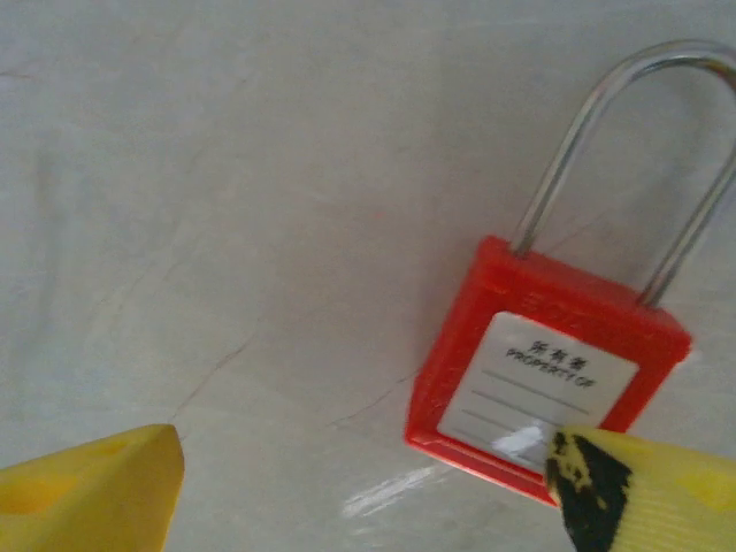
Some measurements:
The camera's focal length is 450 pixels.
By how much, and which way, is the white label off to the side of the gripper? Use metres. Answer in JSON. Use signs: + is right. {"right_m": 0.031}
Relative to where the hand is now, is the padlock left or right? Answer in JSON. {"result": "right"}
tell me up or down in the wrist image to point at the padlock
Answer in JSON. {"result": "up"}
